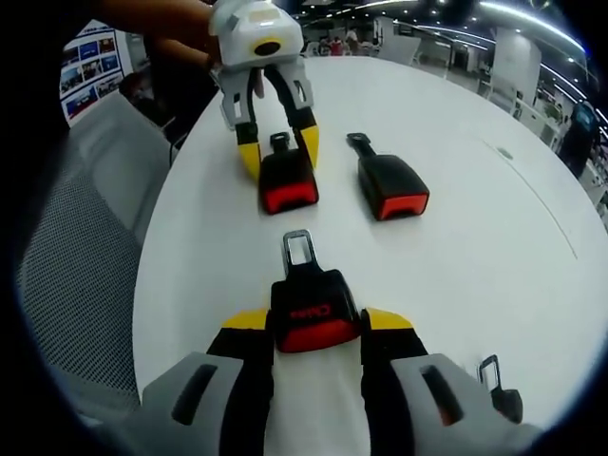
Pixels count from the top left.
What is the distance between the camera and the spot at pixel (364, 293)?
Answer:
5.2 inches
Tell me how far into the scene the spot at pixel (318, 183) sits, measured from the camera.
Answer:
8.2 inches
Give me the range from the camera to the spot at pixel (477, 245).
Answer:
5.6 inches
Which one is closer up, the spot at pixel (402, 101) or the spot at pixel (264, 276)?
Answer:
the spot at pixel (264, 276)
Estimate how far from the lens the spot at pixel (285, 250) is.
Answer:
6.1 inches
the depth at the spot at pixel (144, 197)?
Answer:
9.3 inches
